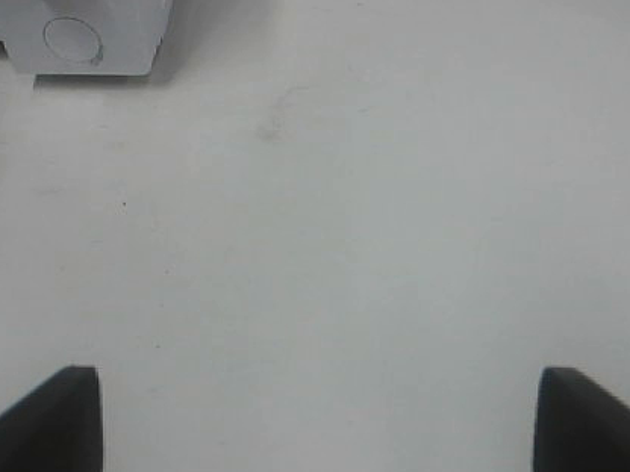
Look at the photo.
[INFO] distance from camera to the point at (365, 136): 0.497 metres.
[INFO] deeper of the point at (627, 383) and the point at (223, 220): The point at (223, 220).
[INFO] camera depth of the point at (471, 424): 0.370 metres.
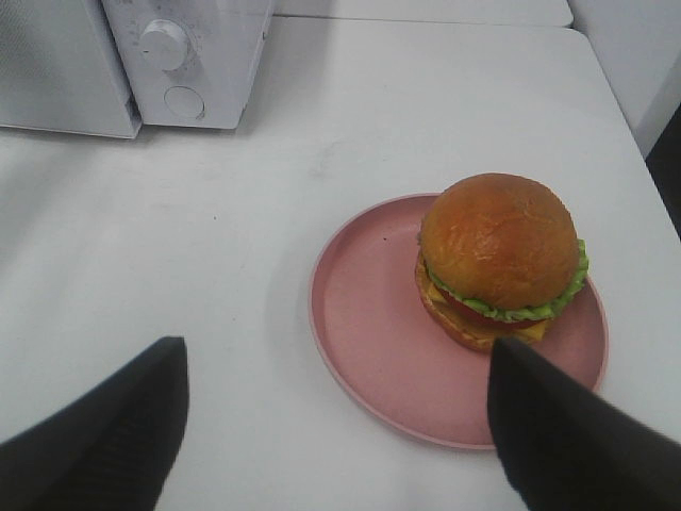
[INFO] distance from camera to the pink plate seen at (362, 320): 0.395 metres.
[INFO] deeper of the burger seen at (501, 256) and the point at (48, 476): The burger seen at (501, 256).
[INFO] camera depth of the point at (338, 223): 0.462 metres.
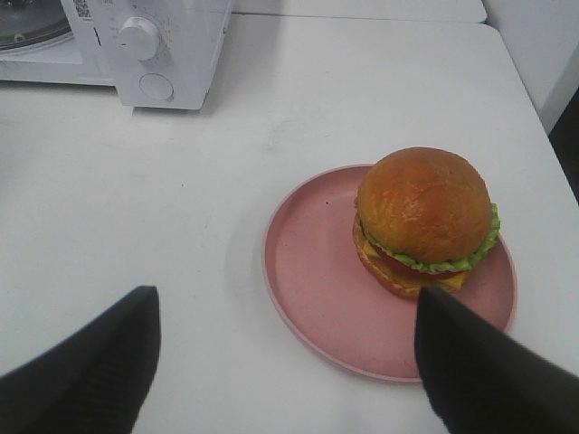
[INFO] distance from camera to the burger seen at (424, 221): 0.314 metres.
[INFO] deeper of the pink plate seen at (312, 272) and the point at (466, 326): The pink plate seen at (312, 272).
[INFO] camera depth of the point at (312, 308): 0.373 metres.
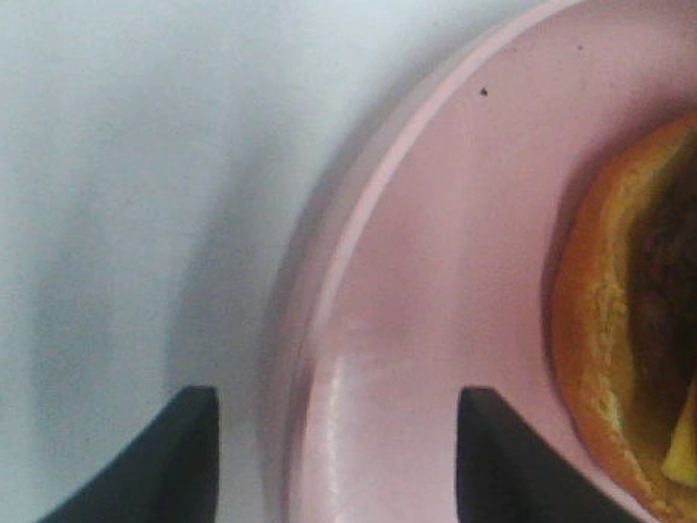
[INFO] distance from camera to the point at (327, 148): 0.161 metres.
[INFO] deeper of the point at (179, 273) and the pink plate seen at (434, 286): The pink plate seen at (434, 286).
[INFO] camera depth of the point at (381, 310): 0.167 metres.
